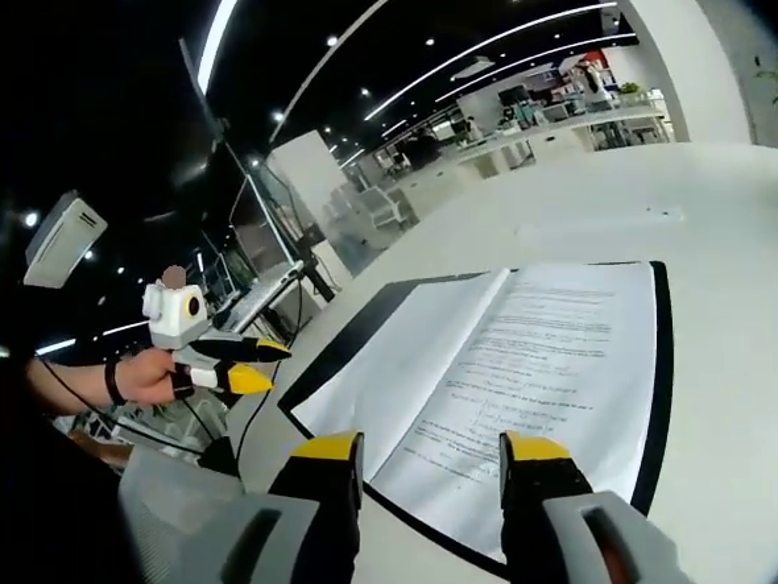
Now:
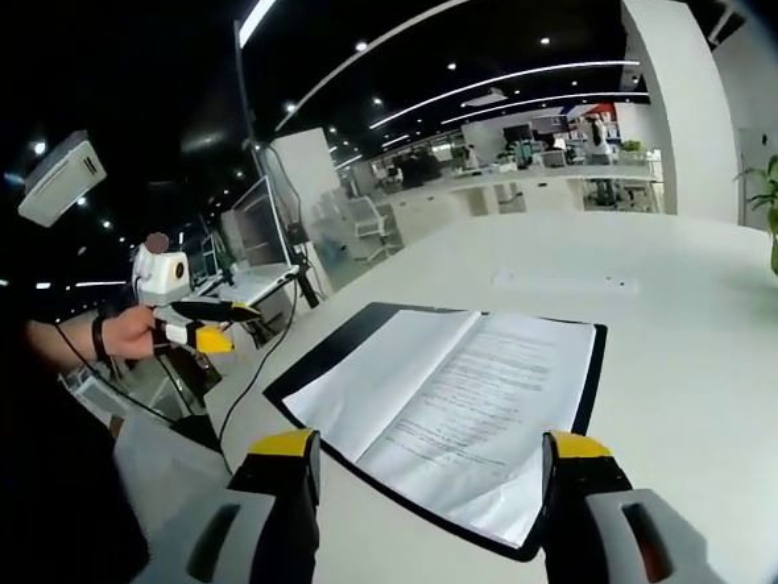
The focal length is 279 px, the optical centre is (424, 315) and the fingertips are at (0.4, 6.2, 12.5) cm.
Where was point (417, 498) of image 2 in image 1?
[450, 529]
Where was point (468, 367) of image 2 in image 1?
[503, 338]
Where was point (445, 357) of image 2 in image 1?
[472, 331]
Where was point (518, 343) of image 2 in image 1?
[562, 298]
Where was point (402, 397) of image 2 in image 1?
[424, 390]
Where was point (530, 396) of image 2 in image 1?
[591, 366]
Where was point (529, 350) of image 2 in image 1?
[577, 304]
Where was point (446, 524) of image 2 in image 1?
[490, 563]
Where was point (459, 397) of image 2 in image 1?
[495, 381]
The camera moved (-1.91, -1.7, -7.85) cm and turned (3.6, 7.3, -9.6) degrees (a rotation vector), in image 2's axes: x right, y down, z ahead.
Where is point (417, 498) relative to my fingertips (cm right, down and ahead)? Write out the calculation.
In image 1: (450, 529)
Lens distortion: too large to triangulate
Depth by eye ≈ 20.8 cm
Right of the camera ≈ -0.6 cm
Down from the camera ≈ 16.2 cm
Offset = (right, down, depth) - fingertips = (-0.6, 16.2, 20.8) - (0.4, 6.2, 12.5) = (-1.0, 10.0, 8.3) cm
Between the fingers? no
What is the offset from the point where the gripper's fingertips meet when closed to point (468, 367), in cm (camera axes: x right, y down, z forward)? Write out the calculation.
In image 1: (503, 338)
Lens distortion: small
Corrected for the turn = (503, 338) rotated by (-3.6, -7.3, 9.6) degrees = (460, 365)
Parallax in x = 460 - 468 = -8 px, too small to triangulate
Depth by eye ≈ 34.0 cm
Right of the camera ≈ 5.5 cm
Down from the camera ≈ 6.4 cm
Offset = (right, down, depth) - fingertips = (5.5, 6.4, 34.0) - (0.4, 6.2, 12.5) = (5.1, 0.2, 21.5) cm
Between the fingers? no
